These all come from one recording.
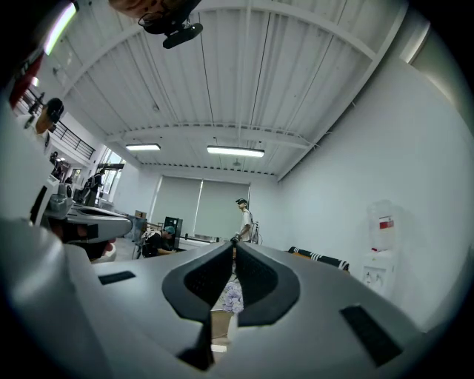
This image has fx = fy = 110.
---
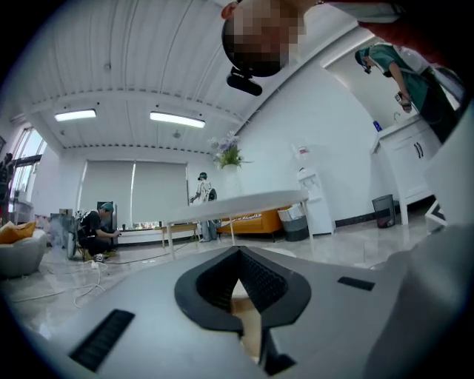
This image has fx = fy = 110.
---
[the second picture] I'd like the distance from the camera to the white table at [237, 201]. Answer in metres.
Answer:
0.2 m
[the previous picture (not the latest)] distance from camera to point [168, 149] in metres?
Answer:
2.8 m
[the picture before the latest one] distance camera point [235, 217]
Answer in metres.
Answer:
3.5 m
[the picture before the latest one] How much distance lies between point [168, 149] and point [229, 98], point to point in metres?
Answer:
2.3 m
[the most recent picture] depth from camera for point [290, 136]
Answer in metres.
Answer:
1.7 m
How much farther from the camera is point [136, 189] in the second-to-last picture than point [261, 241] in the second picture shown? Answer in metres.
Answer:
2.0 m
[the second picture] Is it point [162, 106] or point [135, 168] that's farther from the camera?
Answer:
point [135, 168]
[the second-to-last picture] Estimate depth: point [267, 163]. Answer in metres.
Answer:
3.1 m
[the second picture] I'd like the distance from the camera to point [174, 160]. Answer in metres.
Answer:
3.3 m
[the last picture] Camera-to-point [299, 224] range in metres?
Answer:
1.2 m
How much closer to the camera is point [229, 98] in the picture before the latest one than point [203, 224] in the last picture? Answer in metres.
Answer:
0.9 m
